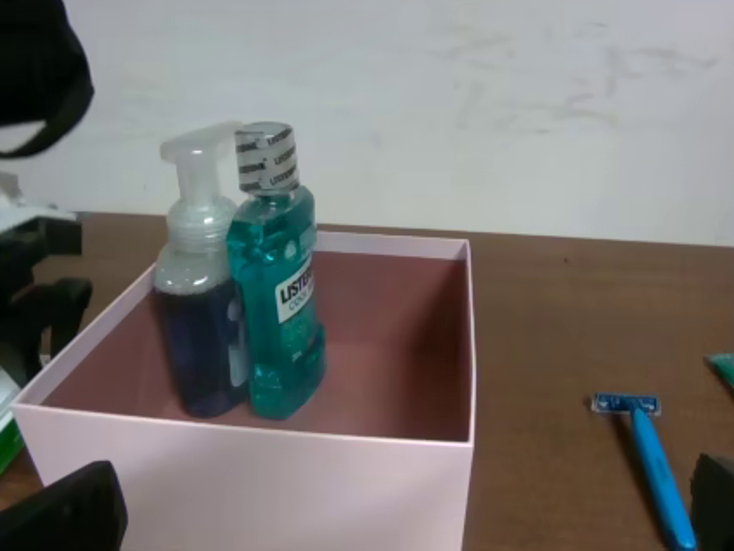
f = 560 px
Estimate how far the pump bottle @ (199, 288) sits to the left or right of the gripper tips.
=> 10.9 centimeters left
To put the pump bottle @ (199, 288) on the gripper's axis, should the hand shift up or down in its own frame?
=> down
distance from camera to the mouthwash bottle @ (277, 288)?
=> 31.3 centimeters
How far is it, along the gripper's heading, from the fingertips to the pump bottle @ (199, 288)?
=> 21.1 centimeters
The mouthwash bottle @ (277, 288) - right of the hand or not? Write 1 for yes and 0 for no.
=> 0
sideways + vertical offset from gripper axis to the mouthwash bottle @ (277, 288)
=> 6.5 centimeters left, 6.0 centimeters down
